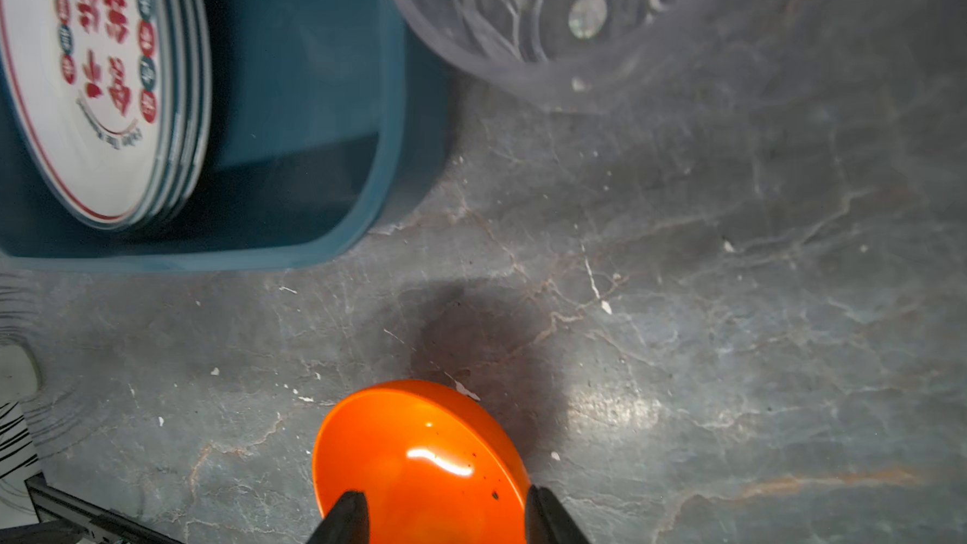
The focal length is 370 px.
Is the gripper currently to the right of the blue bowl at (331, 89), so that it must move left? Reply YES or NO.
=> YES
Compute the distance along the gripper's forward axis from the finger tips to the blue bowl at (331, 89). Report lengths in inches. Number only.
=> 6.1
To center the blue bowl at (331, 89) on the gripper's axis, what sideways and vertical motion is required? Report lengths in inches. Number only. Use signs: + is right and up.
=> -2.2, 3.7
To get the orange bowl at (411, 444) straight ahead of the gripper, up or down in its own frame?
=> down
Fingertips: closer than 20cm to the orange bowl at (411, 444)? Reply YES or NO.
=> YES
